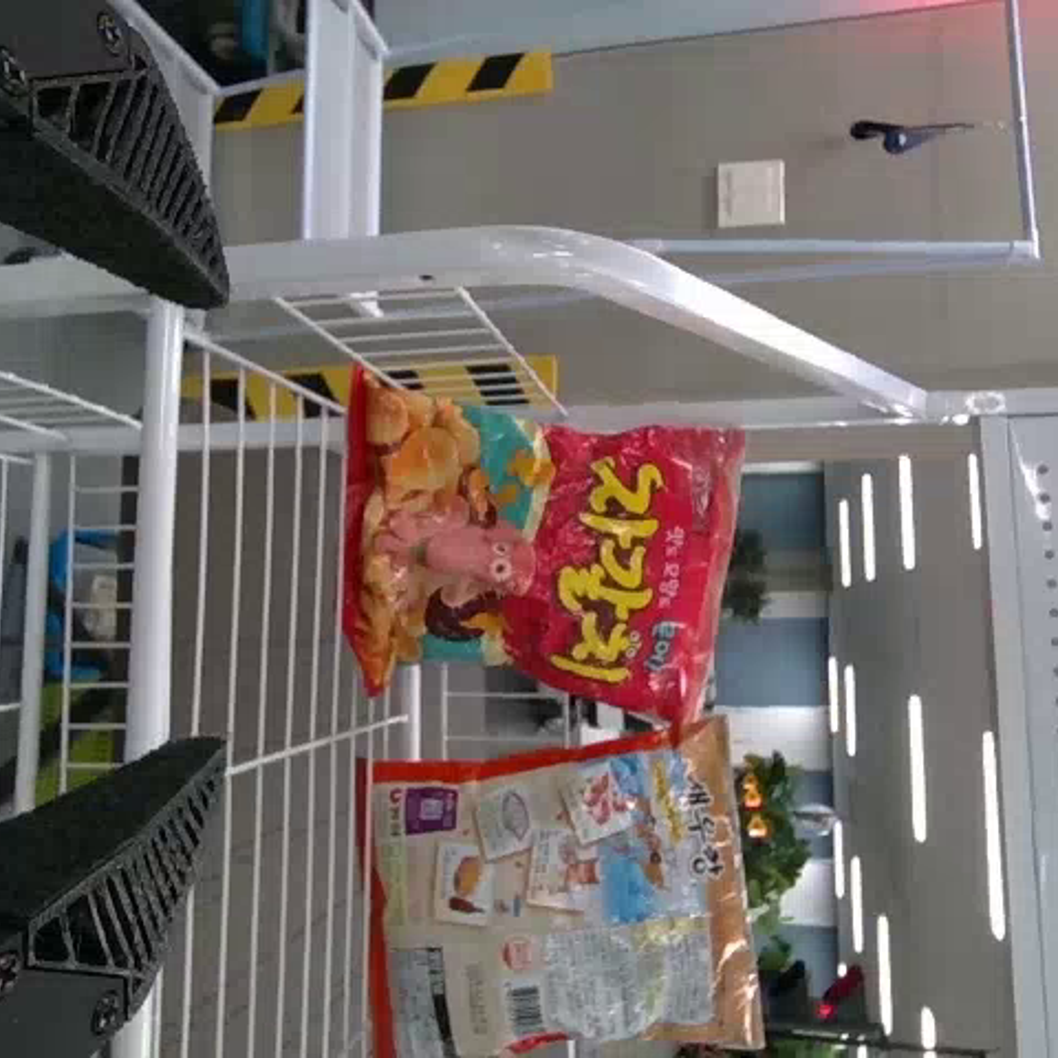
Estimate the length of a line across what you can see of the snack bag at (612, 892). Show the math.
Real span ≈ 20.1 cm
Edges: (370, 912), (744, 882)
Span in pixels = √((744 − 370)² + (912 − 882)²) = 375 px
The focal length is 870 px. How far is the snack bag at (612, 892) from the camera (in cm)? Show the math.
Distance from the camera = focal length × real span ÷ span in pixels = 870 × 20.1 ÷ 375 = 46.6 cm
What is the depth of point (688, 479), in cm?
48.1
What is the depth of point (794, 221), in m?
1.556
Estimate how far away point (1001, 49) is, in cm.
153.6
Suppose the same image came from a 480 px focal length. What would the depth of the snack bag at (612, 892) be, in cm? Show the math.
Distance from the camera = focal length × real span ÷ span in pixels = 480 × 20.1 ÷ 375 = 25.7 cm
